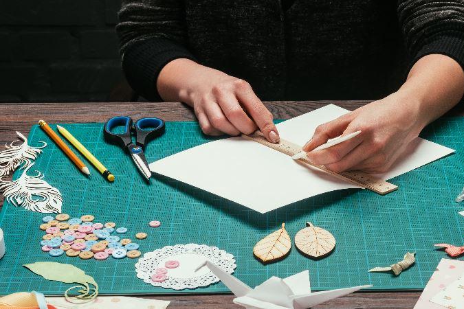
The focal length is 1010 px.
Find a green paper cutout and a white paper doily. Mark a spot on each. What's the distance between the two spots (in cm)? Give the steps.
Green paper cutout: at (68, 278), depth ≈ 101.4 cm
White paper doily: at (185, 265), depth ≈ 103.8 cm
Gap across the image ≈ 11.6 cm
Depth gap = 103.8 − 101.4 = 2.4 cm
Total distance = √(gap across the image² + depth gap²) = √(11.6² + 2.4²) = 11.8 cm
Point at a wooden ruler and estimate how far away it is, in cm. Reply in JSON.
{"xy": [344, 176], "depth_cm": 121.7}
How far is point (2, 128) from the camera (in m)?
1.35
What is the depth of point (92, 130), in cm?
134.5
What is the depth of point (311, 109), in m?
1.42
